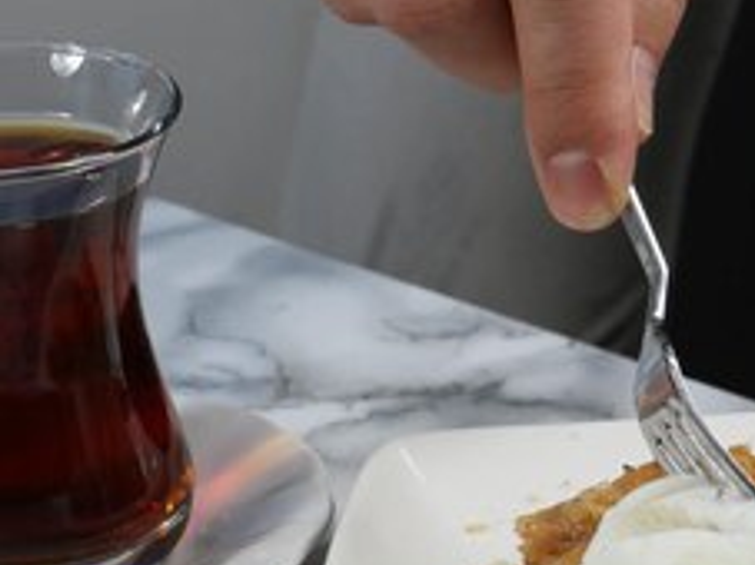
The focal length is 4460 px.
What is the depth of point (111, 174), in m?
0.895
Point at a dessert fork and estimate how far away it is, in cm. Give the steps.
Position in the image: (666, 380)
Edge pixels: (626, 197), (700, 480)
Span in the image = √((700 - 626)² + (480 - 197)²) = 293 px
Physical span ≈ 6.0 cm
Depth = focal length · physical span / span in the image = 4460 · 6.0 / 293 = 91.3 cm
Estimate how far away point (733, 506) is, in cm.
87.0
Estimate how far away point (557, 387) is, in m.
1.042
